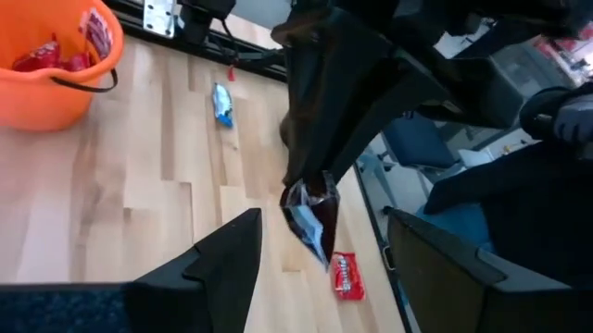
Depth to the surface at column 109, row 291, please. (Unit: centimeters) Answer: 3.4
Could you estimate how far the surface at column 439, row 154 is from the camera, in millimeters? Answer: 1628
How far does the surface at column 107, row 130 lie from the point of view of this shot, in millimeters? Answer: 416
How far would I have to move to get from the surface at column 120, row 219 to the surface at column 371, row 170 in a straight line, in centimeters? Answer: 173.3
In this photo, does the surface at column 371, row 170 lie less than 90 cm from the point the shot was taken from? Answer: Nope.
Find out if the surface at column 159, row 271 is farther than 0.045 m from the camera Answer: Yep.
